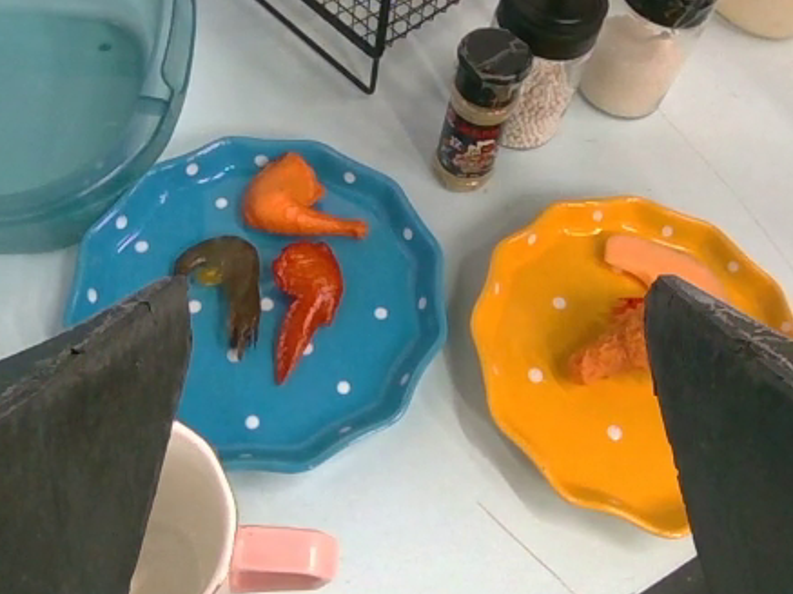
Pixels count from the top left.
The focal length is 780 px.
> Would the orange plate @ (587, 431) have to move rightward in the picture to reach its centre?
no
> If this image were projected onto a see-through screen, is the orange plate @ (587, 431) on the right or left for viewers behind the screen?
left
